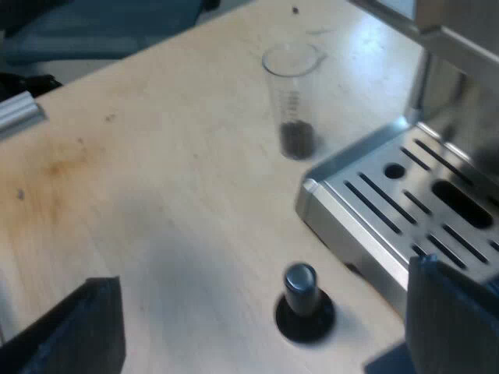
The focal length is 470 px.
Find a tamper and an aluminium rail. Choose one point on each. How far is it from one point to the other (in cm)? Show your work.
Tamper: pixel (302, 300), depth ≈ 35.1 cm
Aluminium rail: pixel (19, 113), depth ≈ 59.3 cm
Difference in the image plane ≈ 37.2 cm
Depth difference = 59.3 - 35.1 = 24.2 cm
Total distance = √(difference in the image plane² + depth difference²) = √(37.2² + 24.2²) = 44.4 cm
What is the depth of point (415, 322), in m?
0.103
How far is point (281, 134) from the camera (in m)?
0.491
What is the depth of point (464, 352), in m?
0.085
